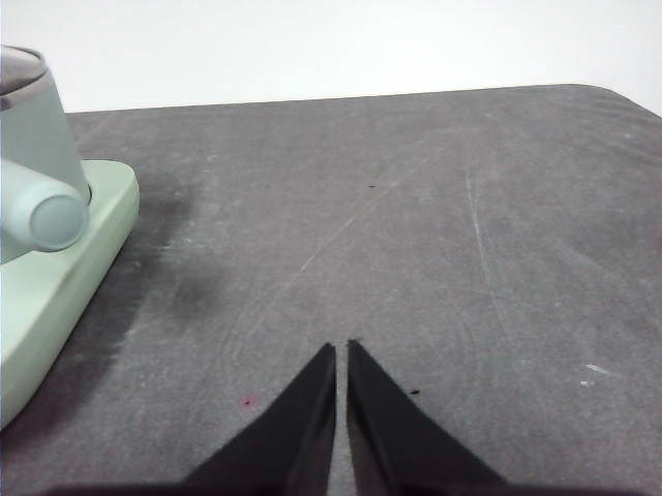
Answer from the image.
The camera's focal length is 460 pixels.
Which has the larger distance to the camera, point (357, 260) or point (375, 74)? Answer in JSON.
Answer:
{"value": "point (375, 74)"}
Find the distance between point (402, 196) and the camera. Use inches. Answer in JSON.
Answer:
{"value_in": 17.1}
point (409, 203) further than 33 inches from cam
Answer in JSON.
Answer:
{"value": false}
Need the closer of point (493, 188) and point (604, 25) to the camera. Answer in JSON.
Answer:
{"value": "point (493, 188)"}
